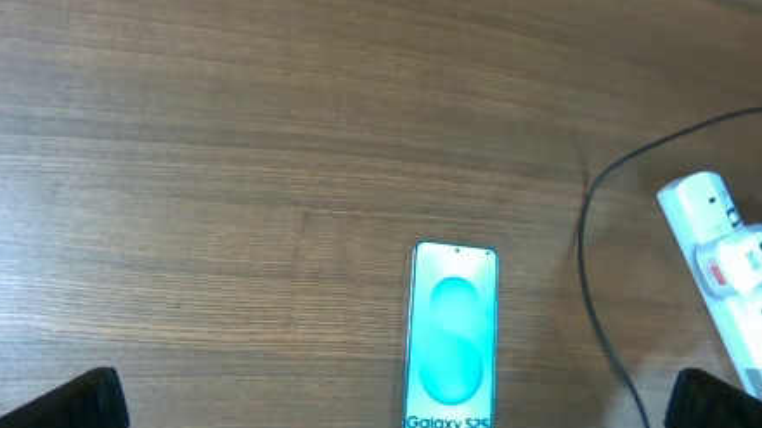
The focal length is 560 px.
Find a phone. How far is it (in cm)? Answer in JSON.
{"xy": [454, 285], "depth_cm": 43.5}
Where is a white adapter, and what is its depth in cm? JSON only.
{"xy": [735, 267], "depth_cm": 46.1}
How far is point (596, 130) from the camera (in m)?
0.520
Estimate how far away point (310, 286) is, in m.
0.412
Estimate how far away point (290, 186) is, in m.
0.425
